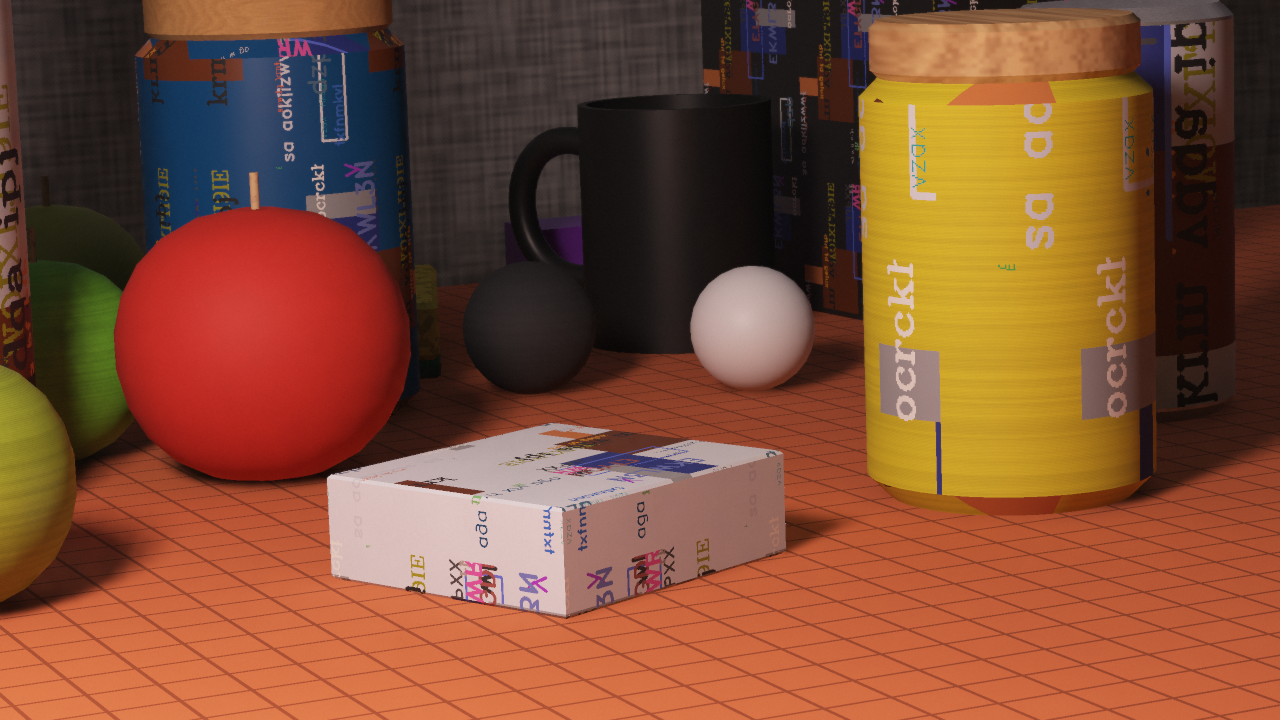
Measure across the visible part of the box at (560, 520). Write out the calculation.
True span ≈ 11.1 cm
Endpoints: (329, 527), (784, 514)
Span in the image = √((784 − 329)² + (527 − 514)²) = 455 px
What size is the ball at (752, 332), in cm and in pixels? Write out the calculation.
True span ≈ 3.9 cm
Endpoints: (752, 266), (752, 390)
Span in the image = 390 − 266 = 124 px
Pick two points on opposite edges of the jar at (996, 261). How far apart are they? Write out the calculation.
True span ≈ 7.5 cm
Endpoints: (862, 265), (1154, 258)
Span in the image = √((1154 − 862)² + (265 − 258)²) = 292 px
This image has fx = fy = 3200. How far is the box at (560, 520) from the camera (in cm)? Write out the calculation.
Distance = focal length × true span ÷ span in the image = 3200 × 11.1 ÷ 455 = 78.1 cm
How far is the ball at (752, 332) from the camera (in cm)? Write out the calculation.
Distance = focal length × true span ÷ span in the image = 3200 × 3.9 ÷ 124 = 100.6 cm
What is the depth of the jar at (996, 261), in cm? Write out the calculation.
Distance = focal length × true span ÷ span in the image = 3200 × 7.5 ÷ 292 = 82.2 cm
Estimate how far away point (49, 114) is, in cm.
152.4
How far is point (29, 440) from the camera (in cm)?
73.5
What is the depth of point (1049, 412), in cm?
81.1
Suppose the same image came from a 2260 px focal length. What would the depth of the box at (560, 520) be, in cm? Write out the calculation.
Distance = focal length × true span ÷ span in the image = 2260 × 11.1 ÷ 455 = 55.1 cm
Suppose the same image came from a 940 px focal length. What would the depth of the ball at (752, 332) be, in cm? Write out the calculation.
Distance = focal length × true span ÷ span in the image = 940 × 3.9 ÷ 124 = 29.6 cm
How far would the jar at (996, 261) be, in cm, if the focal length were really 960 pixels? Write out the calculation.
Distance = focal length × true span ÷ span in the image = 960 × 7.5 ÷ 292 = 24.7 cm
